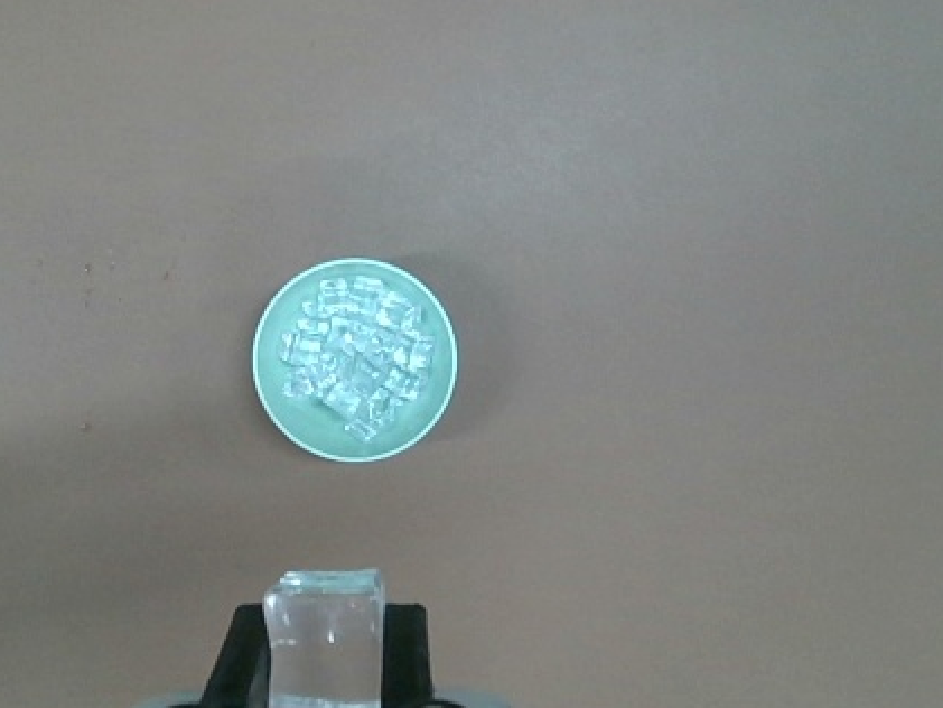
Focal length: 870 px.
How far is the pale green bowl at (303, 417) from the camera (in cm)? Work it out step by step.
True size ≈ 13.7 cm
Edges: (355, 258), (355, 462)
Apparent size = 462 - 258 = 204 px
Distance from the camera = focal length × true size / apparent size = 870 × 13.7 / 204 = 58.4 cm
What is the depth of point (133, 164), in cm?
61.3
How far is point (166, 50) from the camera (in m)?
0.60
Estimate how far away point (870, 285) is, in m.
0.61
